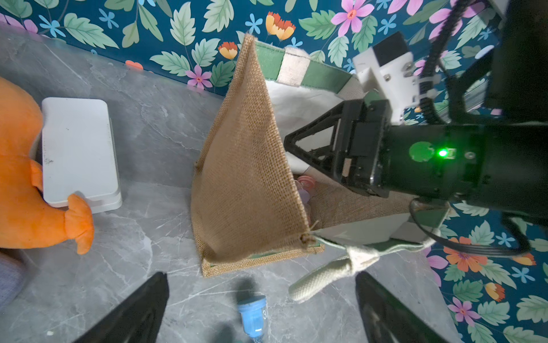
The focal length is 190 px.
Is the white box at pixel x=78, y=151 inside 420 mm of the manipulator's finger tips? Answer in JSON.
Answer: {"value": true}
